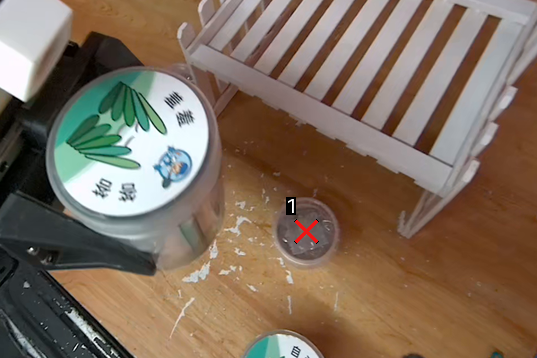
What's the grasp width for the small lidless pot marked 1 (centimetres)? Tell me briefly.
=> 6.8 cm or so.
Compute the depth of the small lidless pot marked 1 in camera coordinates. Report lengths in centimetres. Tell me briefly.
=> Its depth is about 39.8 cm.
